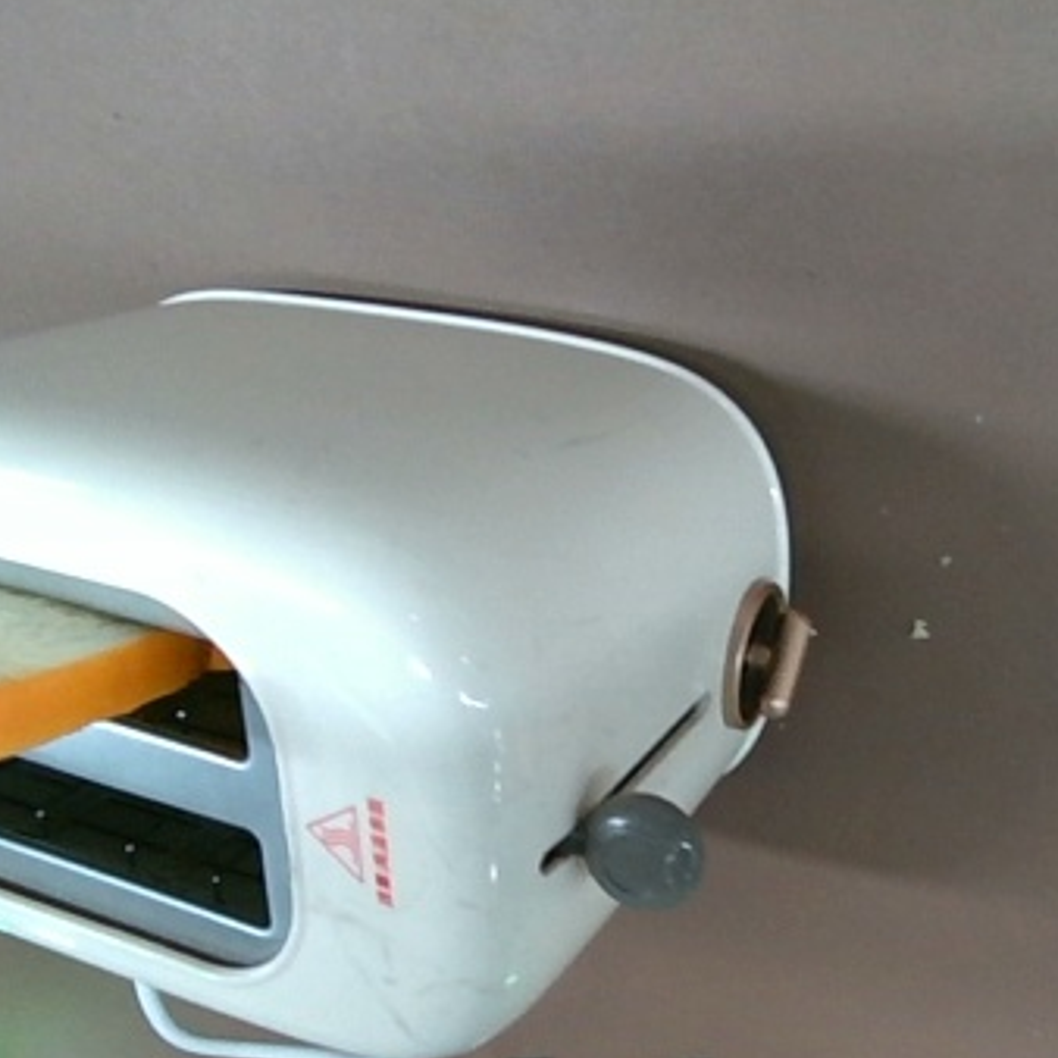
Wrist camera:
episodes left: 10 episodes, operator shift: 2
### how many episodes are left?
10 episodes

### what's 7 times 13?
91

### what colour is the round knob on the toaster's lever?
The lever knob is dark grey.

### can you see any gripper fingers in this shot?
No, none visible

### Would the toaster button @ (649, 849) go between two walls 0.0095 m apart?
no

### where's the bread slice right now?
It's sticking out of one of the toaster's slots.

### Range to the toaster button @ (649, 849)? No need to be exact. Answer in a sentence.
Relative to the camera, the toaster button @ (649, 849) sits at a depth of 0.23 m.

